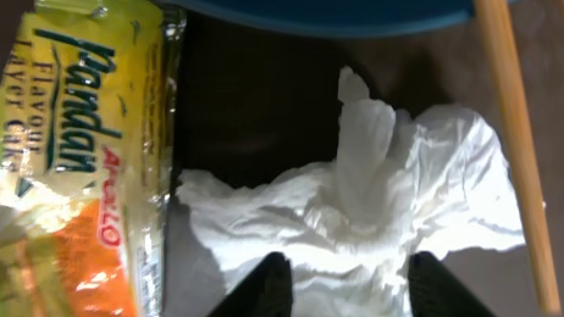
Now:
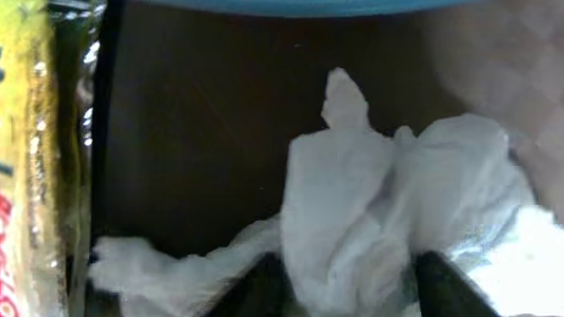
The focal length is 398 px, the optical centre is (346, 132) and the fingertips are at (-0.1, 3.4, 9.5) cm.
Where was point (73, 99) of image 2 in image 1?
[165, 85]
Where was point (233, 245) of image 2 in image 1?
[274, 184]
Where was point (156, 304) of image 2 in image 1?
[216, 220]
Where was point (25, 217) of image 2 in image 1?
[138, 164]
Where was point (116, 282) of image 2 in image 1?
[192, 200]
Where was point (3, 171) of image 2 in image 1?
[113, 135]
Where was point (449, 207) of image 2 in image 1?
[445, 160]
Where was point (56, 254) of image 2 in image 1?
[156, 191]
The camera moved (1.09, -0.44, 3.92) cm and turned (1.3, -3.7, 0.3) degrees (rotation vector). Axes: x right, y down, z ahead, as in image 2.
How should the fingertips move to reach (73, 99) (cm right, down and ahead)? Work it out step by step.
Same point in image 1: (165, 85)
Lens distortion: small
Without the rotation = (165, 85) rotated by (-1.3, 3.7, -0.3) degrees = (195, 96)
Shift in x = 195 - 73 = 122 px
Pixels from centre = 195 - 346 = -151 px
Depth = (focal length * move right - pixels from centre * move ahead) / shift = (398 * 1.09 - (-151) * 3.92) / 122 = (433.82 - (-591.92)) / 122 = 1025.74 / 122 = 8.4 cm
Right of the camera = (x - centre x) * depth / focal length = (73 - 346) * 8.4 / 398 = -5.8 cm
Down from the camera = (y - centre y) * depth / focal length = (99 - 132) * 8.4 / 398 = -0.7 cm
Offset = (right, down, depth) - fingertips = (-5.8, -0.7, 8.4) - (-0.1, 3.4, 9.5) = (-5.7, -4.1, -1.1) cm
Between the fingers? no
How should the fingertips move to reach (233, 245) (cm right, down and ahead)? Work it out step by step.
Same point in image 1: (274, 184)
Lens distortion: small
Without the rotation = (274, 184) rotated by (-1.3, 3.7, -0.3) degrees = (300, 193)
Shift in x = 300 - 233 = 67 px
Pixels from centre = 300 - 346 = -46 px
Depth = (focal length * move right - pixels from centre * move ahead) / shift = (398 * 1.09 - (-46) * 3.92) / 67 = (433.82 - (-180.32)) / 67 = 614.14 / 67 = 9.2 cm
Right of the camera = (x - centre x) * depth / focal length = (233 - 346) * 9.2 / 398 = -2.6 cm
Down from the camera = (y - centre y) * depth / focal length = (245 - 132) * 9.2 / 398 = 2.6 cm
Offset = (right, down, depth) - fingertips = (-2.6, 2.6, 9.2) - (-0.1, 3.4, 9.5) = (-2.5, -0.8, -0.3) cm
Between the fingers? maybe
